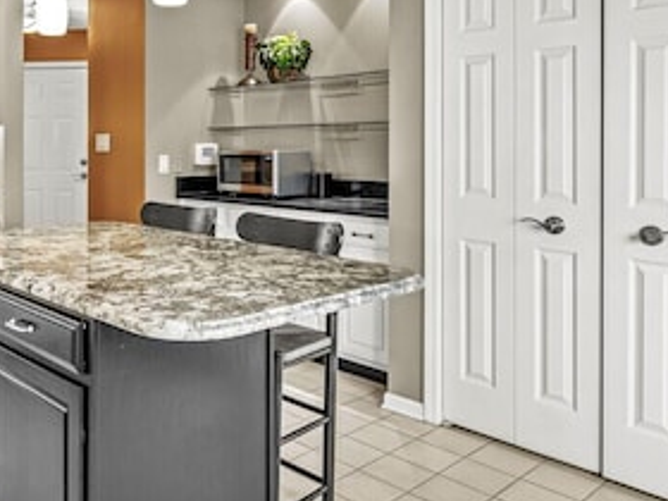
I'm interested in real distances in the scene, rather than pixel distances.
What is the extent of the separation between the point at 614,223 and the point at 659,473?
89 centimetres

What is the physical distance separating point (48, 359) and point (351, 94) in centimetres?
325

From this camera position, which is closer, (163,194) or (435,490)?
(435,490)

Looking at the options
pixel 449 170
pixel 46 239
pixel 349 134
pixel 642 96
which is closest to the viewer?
pixel 46 239

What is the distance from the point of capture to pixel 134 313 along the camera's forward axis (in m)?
1.47

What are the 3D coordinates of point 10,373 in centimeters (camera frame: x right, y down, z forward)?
(-90, 35, 192)

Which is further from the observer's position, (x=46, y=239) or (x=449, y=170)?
(x=449, y=170)

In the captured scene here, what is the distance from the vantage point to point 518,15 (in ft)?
10.1

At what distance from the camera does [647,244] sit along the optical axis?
293cm

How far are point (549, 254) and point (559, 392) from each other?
0.54 metres

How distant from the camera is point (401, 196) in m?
3.54

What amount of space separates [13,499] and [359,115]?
3240 mm

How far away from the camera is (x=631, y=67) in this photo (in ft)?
9.41

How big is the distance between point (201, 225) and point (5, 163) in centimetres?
151

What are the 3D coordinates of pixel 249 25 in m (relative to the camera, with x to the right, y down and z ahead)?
(-0.61, -1.65, 5.09)

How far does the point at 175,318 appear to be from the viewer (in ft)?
4.77

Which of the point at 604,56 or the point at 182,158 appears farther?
the point at 182,158

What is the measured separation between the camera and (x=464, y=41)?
10.7ft

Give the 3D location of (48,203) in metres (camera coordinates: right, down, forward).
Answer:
(-2.58, -0.40, 6.12)

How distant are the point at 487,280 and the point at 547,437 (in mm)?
644

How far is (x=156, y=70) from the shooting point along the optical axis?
470 cm

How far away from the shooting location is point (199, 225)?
2.88 meters

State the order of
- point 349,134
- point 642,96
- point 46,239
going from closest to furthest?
point 46,239, point 642,96, point 349,134
